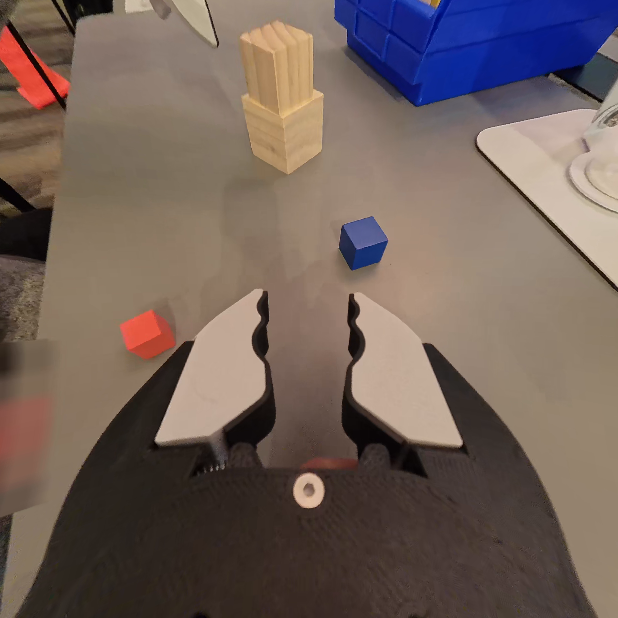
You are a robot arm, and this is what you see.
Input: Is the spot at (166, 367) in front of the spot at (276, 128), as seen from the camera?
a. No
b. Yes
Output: b
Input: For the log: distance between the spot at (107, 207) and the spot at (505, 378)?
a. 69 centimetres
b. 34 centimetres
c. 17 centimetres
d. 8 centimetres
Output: b
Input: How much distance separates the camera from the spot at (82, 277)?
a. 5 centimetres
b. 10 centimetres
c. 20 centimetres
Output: c
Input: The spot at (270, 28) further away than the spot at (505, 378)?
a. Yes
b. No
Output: a
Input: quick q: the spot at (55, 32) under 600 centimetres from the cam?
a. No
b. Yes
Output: b
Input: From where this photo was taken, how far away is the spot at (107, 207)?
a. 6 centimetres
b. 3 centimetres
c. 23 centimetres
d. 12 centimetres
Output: c
